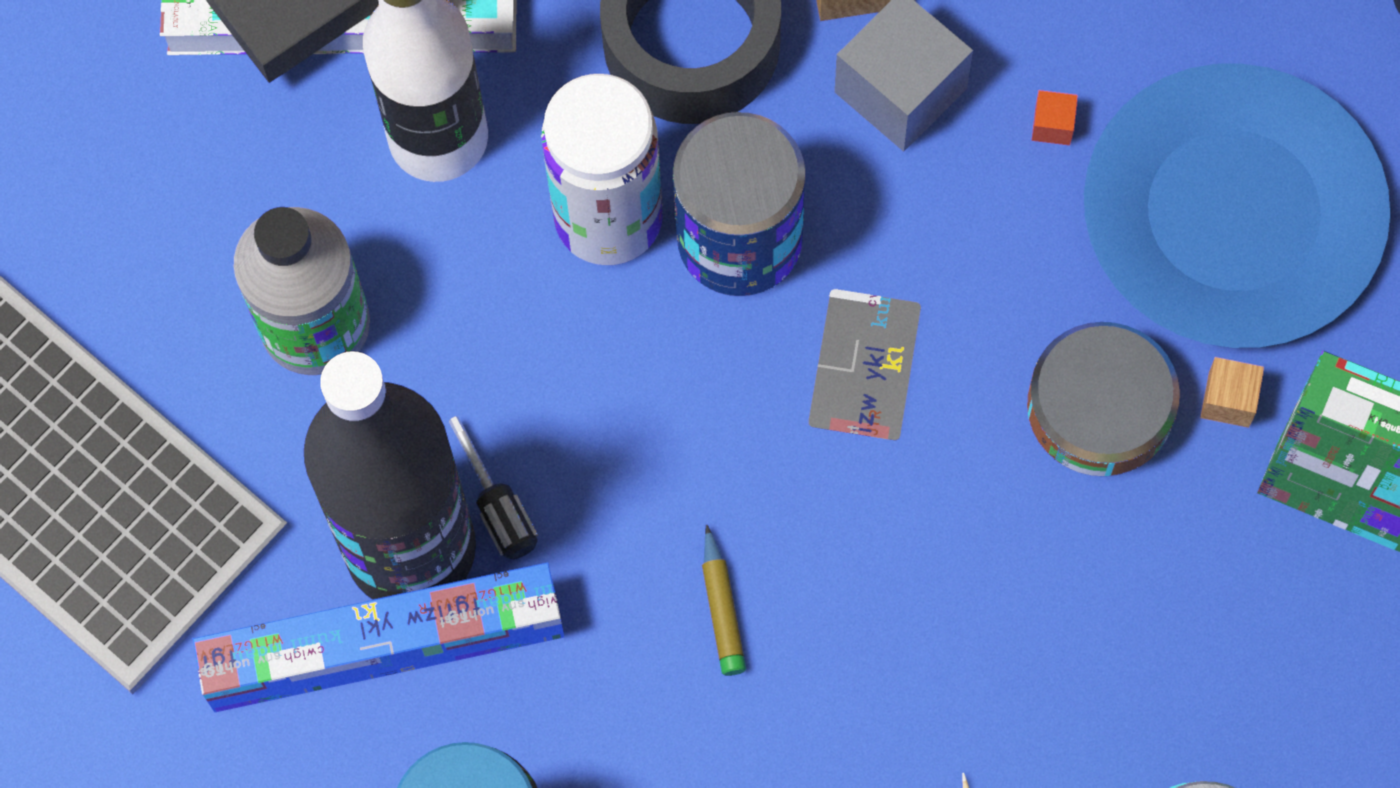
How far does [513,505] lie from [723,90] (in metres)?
0.275

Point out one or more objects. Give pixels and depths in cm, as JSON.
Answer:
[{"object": "cube", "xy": [1232, 392], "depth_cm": 194.7}, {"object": "jar", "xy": [603, 169], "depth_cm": 187.0}]

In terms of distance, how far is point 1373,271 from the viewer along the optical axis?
1.984 metres

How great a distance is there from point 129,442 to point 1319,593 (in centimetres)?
68.7

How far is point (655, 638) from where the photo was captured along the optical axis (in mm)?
1936

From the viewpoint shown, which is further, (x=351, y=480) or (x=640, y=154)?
(x=640, y=154)

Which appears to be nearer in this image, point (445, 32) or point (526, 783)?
point (526, 783)

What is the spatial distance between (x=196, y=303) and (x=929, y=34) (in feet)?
1.504

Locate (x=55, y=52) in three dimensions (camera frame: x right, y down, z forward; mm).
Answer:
(-389, -206, 2055)

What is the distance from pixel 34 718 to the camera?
1927 millimetres

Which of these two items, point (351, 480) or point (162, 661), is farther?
point (162, 661)

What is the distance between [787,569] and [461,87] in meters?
0.331

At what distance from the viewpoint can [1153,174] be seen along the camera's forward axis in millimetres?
2015

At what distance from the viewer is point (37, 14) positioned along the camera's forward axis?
206.3 centimetres

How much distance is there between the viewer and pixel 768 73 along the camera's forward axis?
6.656ft

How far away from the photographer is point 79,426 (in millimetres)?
1963

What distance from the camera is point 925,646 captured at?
6.340ft

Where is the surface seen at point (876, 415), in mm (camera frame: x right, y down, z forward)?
(102, 12, 1975)
